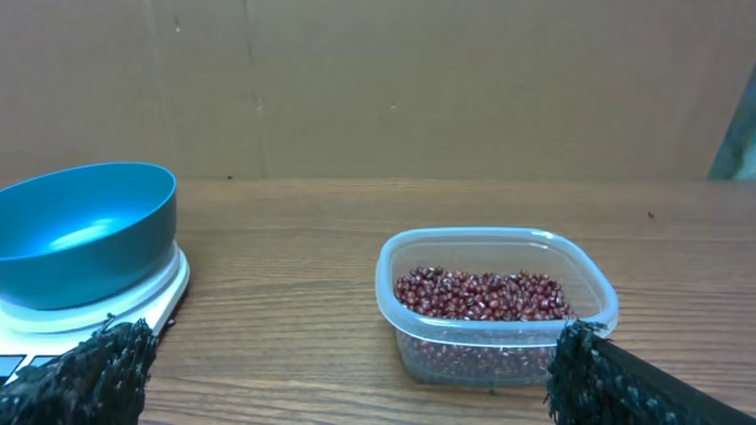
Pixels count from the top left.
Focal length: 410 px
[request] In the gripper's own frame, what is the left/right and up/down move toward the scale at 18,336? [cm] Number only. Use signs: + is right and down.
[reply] [-26.4, 16.1]
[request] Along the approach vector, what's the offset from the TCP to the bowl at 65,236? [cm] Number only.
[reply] 27.6
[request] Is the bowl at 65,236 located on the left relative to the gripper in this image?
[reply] yes
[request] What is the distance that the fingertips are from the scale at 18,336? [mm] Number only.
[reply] 352
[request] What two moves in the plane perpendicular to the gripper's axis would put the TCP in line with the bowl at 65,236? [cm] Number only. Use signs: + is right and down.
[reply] [-29.0, 13.5]
